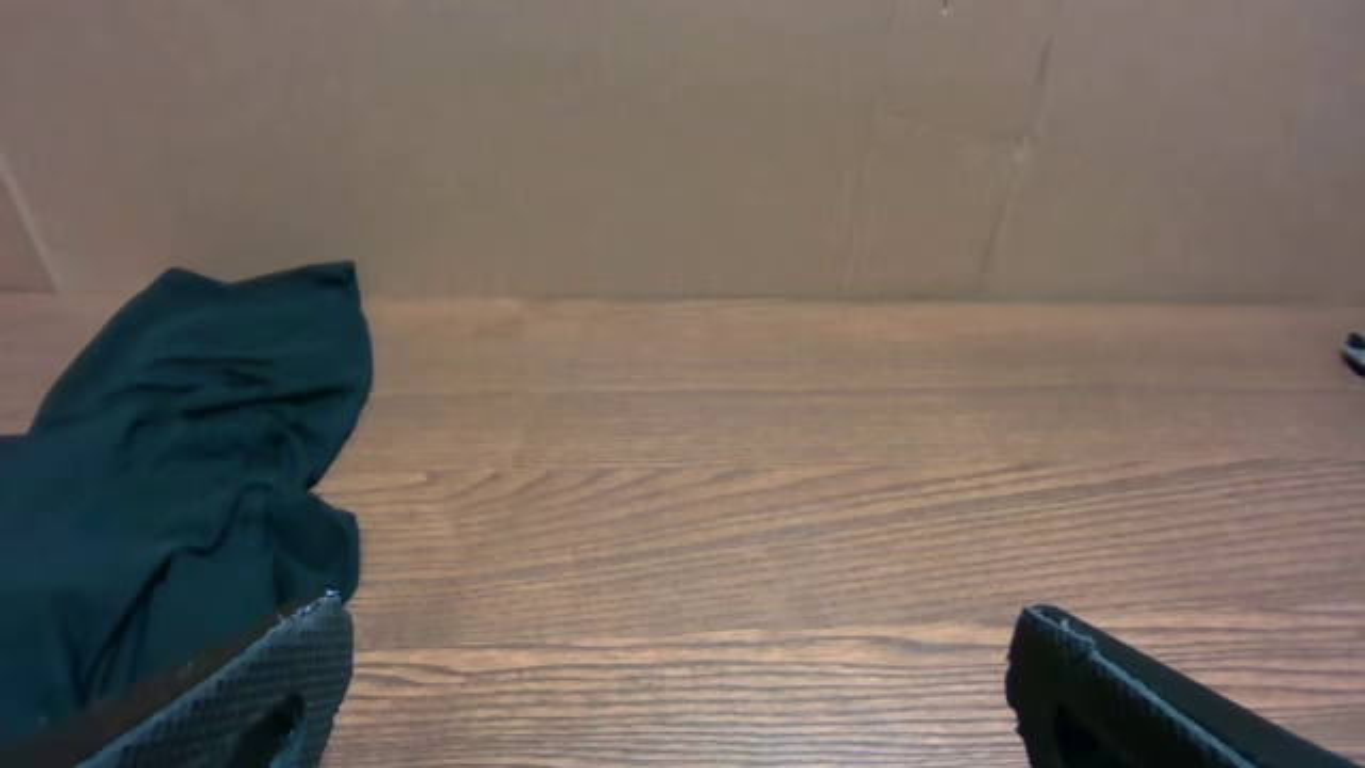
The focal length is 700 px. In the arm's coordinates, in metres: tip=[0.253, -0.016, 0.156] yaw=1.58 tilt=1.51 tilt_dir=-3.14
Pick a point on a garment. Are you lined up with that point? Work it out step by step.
Garment: pixel (167, 530)
Spot straight below the gripper: below the picture
Offset right in the picture: about -0.214 m
Offset up in the picture: about 0.159 m
Picture right, in the arm's axes = (cos(yaw), sin(yaw)) = (cos(1.58), sin(1.58)) = (-0.009, 1.000)
Picture up, in the arm's axes = (-sin(yaw), cos(yaw)) = (-1.000, -0.009)
Move = offset right * picture right + offset up * picture up = -0.214 * (-0.009, 1.000) + 0.159 * (-1.000, -0.009) = (-0.157, -0.215) m
Goal = tip + move = (0.253, -0.016) + (-0.157, -0.215) = (0.096, -0.231) m
Length of the move = sqrt((-0.157)^2 + (-0.215)^2) = 0.266 m
Lined up (within 0.02 m)? 0.266 >= 0.02, so no
